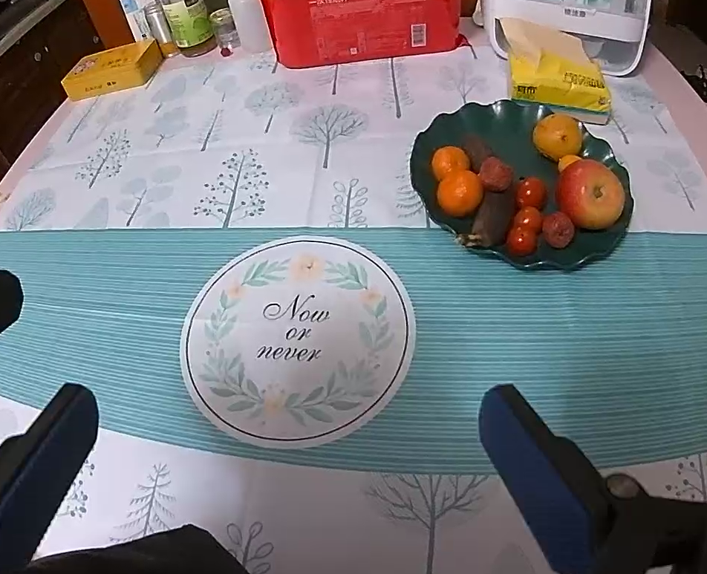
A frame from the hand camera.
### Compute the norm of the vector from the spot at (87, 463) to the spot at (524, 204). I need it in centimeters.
roughly 46.2 cm

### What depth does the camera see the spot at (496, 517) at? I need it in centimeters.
roughly 28.4 cm

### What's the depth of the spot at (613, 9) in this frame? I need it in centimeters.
roughly 46.8 cm

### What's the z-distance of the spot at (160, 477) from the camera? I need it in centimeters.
roughly 31.6 cm

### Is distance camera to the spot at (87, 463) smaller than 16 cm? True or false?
false

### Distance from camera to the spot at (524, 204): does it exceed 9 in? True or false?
true

